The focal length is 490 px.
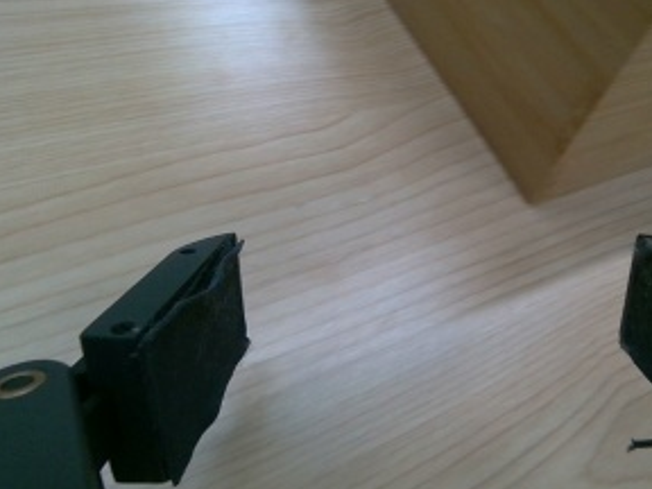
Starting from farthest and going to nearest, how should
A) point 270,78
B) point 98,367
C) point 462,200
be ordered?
point 270,78 > point 462,200 > point 98,367

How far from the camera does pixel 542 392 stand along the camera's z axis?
0.125m

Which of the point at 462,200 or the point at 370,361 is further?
the point at 462,200

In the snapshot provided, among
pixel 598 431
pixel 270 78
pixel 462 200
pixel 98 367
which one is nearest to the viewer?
pixel 98 367

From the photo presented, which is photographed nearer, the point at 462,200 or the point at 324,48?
the point at 462,200

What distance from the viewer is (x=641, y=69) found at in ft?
0.370

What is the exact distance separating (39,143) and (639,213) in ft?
0.636

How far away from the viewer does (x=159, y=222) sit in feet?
0.482

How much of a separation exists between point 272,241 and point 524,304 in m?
0.076

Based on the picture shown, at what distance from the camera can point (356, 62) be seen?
187 mm

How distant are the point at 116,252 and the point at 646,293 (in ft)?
0.423

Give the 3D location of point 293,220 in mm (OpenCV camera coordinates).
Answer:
(-9, -7, 149)

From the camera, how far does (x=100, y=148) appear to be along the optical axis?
6.26 inches

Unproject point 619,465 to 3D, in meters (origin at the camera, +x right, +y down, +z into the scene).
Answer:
(0.075, 0.057, 0.116)

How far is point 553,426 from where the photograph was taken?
12.1 cm

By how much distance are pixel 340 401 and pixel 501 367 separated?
4.4cm

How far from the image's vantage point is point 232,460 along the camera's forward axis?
116 mm

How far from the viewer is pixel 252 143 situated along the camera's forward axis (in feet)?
0.537

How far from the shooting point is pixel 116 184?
6.01 inches

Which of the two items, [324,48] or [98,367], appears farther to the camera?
[324,48]

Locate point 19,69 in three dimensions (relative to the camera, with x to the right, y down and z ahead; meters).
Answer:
(-0.099, -0.057, 0.174)

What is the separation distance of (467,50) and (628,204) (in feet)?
0.253

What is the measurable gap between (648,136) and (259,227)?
0.413ft
